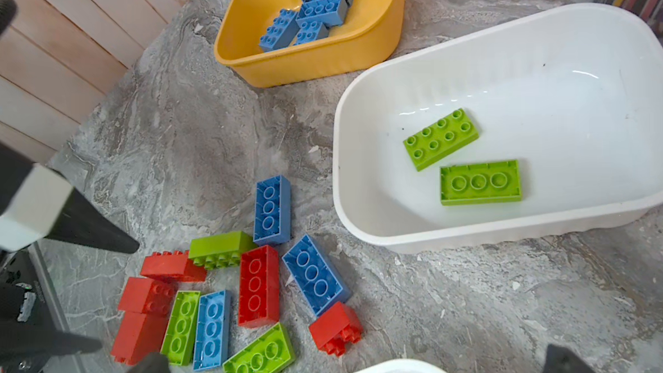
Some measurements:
Prompt: If someone pokes the left side of the lime green lego seen at 453,131 from the camera's perspective, does it slide closer or farther with respect to the on-edge blue brick seen at 273,189?
Response: farther

Prompt: Starting at the lime green lego seen at 453,131 in the picture, which direction, right or left, leads horizontally to the on-edge blue brick seen at 273,189?
Response: left

Prompt: With y measured upward from the image's bottom edge, which of the on-edge blue brick seen at 273,189 or the lime green lego seen at 453,131 comes first when sorting by y ascending?
Response: the on-edge blue brick

